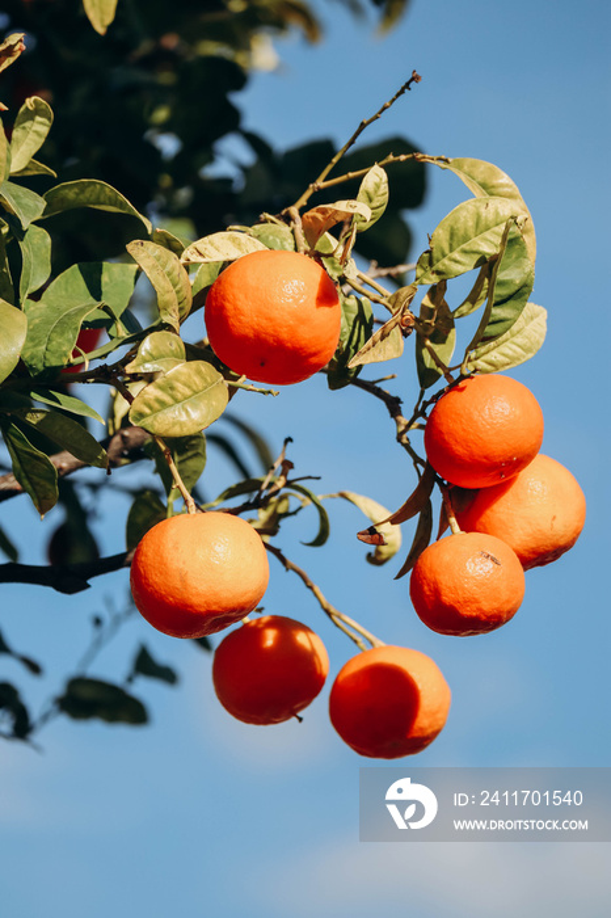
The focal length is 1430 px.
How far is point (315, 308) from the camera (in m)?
0.69
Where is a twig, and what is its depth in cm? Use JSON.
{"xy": [352, 143], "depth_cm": 75.6}
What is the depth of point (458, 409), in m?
0.71
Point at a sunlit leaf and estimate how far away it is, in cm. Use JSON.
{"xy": [466, 239], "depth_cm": 71.7}
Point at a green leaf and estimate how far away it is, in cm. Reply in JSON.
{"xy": [509, 286], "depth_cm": 70.6}
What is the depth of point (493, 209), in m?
0.72
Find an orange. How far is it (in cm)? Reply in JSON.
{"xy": [198, 573], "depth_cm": 68.5}
